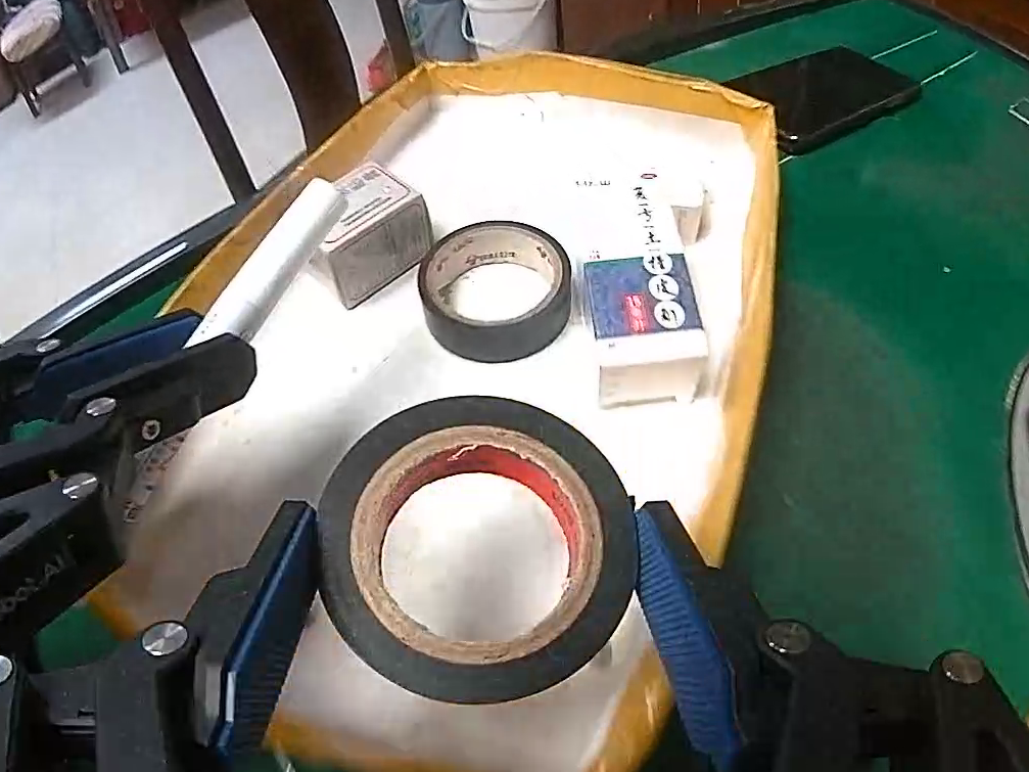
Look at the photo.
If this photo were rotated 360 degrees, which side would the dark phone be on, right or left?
Right
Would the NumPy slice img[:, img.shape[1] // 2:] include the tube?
No
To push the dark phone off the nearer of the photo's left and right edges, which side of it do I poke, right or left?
Left
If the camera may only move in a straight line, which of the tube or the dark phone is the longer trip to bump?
The dark phone
